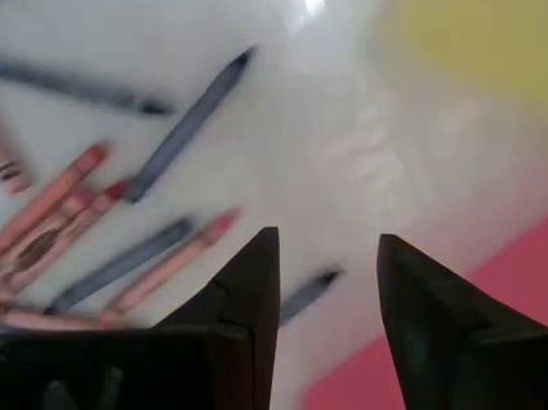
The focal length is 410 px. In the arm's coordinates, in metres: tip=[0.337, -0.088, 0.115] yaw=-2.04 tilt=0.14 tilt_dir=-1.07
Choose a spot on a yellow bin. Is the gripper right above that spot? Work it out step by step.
Yellow bin: pixel (543, 40)
Spot straight below the gripper: (296, 177)
Gap right in the image ≈ 0.113 m
Gap up in the image ≈ 0.062 m
Image right, in the arm's axes = (cos(yaw), sin(yaw)) = (cos(-2.04), sin(-2.04)) = (-0.452, -0.892)
Image up, in the arm's axes = (-sin(yaw), cos(yaw)) = (0.892, -0.452)
Move = gap right * image right + gap up * image up = 0.113 * (-0.452, -0.892) + 0.062 * (0.892, -0.452) = (0.004, -0.129) m
Goal = tip + move = (0.337, -0.088) + (0.004, -0.129) = (0.341, -0.217) m
Length of the move = sqrt(0.004^2 + (-0.129)^2) = 0.129 m
Lined up (within 0.02 m)? 0.129 >= 0.02, so no
